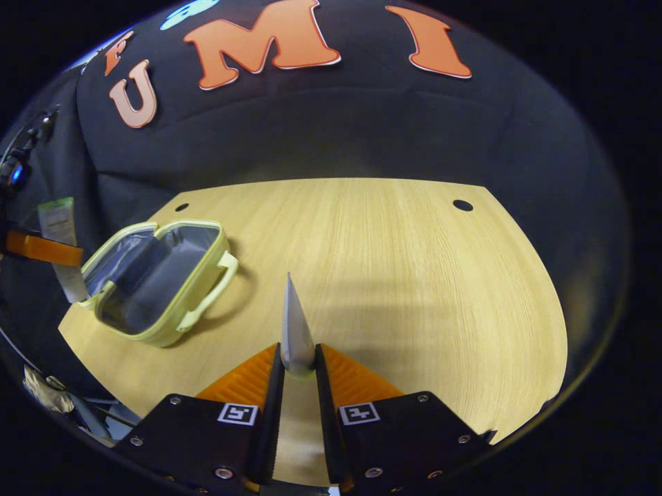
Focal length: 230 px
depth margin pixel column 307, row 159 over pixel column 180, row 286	22.9 centimetres
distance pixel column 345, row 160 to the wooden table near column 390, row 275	38.3 centimetres
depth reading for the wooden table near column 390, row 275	35.1 centimetres
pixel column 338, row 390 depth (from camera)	8.7 centimetres
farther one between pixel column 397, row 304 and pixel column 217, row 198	pixel column 217, row 198
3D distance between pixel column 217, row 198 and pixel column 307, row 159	30.1 centimetres
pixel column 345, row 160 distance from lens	55.7 centimetres
